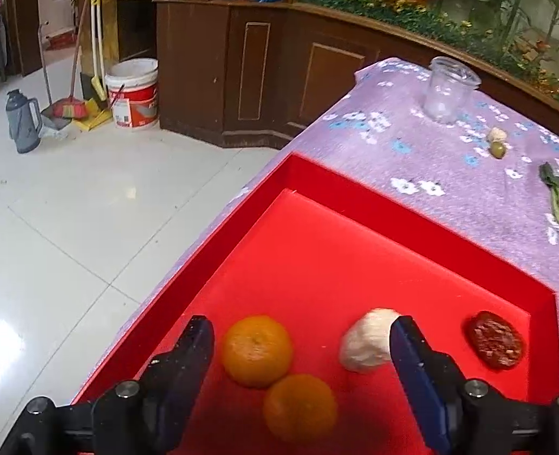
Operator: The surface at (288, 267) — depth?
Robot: 8.0 inches.
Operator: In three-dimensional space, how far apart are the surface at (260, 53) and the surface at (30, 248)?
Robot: 50.0 inches.
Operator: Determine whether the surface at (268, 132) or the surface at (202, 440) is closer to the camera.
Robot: The surface at (202, 440).
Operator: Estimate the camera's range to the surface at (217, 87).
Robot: 54.8 inches.
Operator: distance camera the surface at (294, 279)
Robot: 7.8 inches.
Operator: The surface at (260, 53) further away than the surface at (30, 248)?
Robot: Yes.
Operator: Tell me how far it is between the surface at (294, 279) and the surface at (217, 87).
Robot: 54.9 inches.
